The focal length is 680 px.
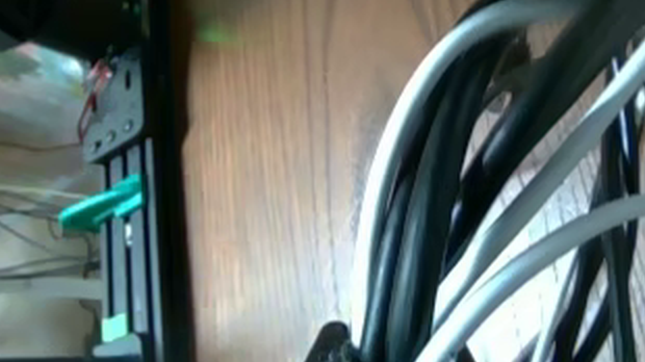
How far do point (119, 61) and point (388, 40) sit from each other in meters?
0.212

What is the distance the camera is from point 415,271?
0.275 ft

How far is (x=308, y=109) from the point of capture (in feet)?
1.297

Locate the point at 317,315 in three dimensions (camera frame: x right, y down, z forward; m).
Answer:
(-0.002, 0.071, 0.363)

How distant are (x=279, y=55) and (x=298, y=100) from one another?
0.038 m

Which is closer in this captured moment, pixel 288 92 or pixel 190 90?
pixel 288 92

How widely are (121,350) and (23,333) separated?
6.127 feet

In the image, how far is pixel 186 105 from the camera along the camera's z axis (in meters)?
0.473

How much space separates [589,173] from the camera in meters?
0.269

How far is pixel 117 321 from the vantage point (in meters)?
0.438

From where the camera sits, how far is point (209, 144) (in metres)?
0.449

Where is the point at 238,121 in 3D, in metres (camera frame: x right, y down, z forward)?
(-0.053, -0.038, 0.434)

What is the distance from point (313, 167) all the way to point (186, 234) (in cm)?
11.1

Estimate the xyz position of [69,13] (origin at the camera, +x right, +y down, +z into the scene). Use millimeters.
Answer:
(-163, -109, 445)

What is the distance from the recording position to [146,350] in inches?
16.23

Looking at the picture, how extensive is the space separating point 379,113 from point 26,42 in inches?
9.32

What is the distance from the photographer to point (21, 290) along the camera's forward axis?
2045 mm

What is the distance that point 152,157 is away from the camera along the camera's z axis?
452mm
